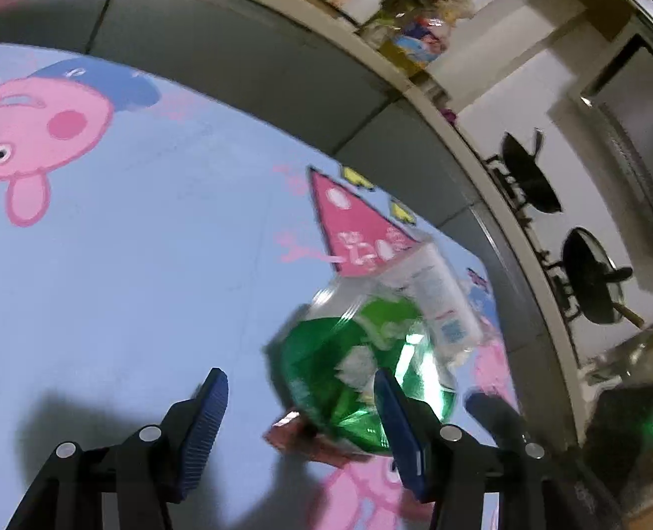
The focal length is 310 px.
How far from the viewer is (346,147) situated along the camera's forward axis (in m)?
0.906

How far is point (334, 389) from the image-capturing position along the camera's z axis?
5.35 inches

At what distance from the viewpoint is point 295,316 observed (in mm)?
189

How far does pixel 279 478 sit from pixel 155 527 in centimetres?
11.1

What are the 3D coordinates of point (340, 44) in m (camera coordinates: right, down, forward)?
(0.041, -0.472, 0.526)

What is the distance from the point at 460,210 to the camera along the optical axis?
72.4 cm

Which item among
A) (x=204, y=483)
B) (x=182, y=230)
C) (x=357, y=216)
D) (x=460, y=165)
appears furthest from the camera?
(x=460, y=165)

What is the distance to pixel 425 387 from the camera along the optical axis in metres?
0.153

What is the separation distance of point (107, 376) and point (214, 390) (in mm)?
56

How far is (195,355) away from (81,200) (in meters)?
0.106

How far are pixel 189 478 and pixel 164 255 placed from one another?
0.119 meters

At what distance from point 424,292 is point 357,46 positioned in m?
0.593

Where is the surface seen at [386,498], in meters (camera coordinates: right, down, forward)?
(0.046, 0.160, 0.164)

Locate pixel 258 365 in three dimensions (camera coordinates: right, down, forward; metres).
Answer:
(-0.036, 0.054, 0.154)

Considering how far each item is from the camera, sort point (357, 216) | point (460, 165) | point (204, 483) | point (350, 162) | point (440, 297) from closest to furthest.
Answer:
point (204, 483)
point (440, 297)
point (357, 216)
point (460, 165)
point (350, 162)

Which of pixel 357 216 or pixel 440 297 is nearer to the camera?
pixel 440 297

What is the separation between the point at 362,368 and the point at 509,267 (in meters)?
0.679

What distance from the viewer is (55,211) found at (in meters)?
0.110

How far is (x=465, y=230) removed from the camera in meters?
0.722

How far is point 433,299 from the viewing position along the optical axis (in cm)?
23.4

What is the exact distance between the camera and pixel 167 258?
0.148m

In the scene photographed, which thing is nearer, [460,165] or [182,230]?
[182,230]

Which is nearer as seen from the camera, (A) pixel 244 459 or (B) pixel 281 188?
(A) pixel 244 459
